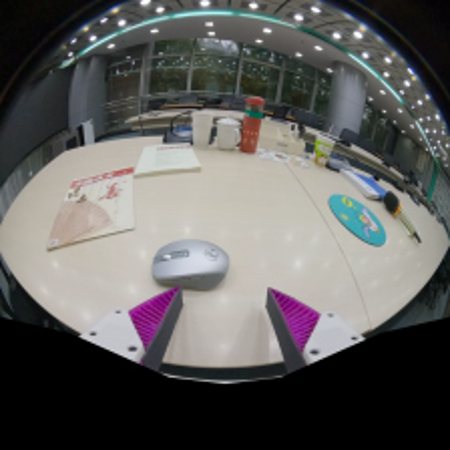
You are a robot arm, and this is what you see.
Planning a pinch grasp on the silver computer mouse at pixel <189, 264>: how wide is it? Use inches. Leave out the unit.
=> 2.4
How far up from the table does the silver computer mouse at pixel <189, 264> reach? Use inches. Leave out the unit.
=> 1.4
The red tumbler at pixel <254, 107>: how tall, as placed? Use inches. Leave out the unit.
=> 8.0
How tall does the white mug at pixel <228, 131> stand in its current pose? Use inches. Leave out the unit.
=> 4.3
